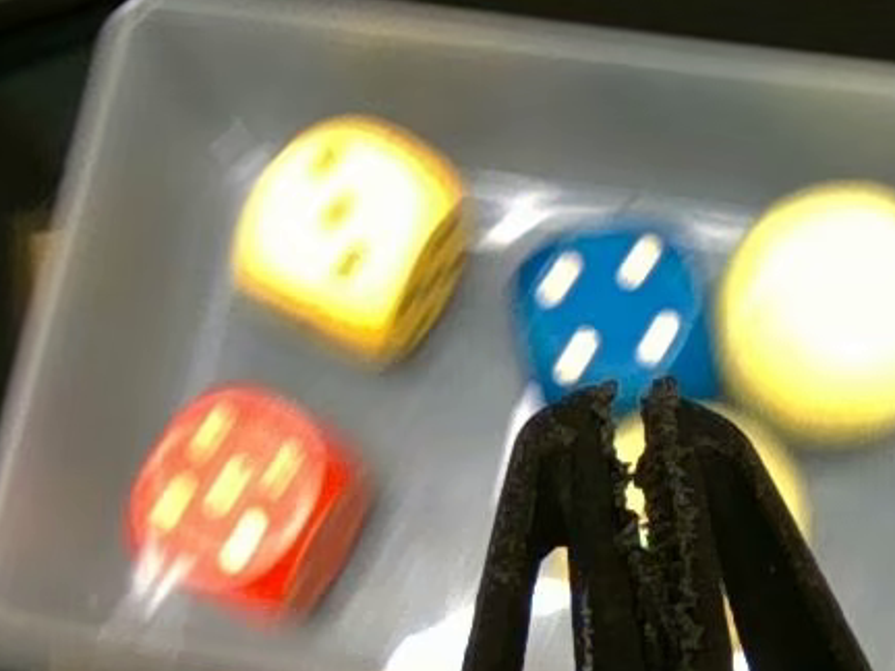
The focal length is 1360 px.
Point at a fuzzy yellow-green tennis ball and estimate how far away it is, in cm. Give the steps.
Position in the image: (840, 295)
Edge pixels: (840, 183), (840, 444)
Apparent span = 444 - 183 = 261 px
Real span ≈ 6.7 cm
Distance = focal length * real span / apparent span = 1360 * 6.7 / 261 = 34.9 cm
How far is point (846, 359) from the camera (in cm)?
33.1
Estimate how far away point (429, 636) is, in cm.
38.4
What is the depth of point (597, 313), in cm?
35.1
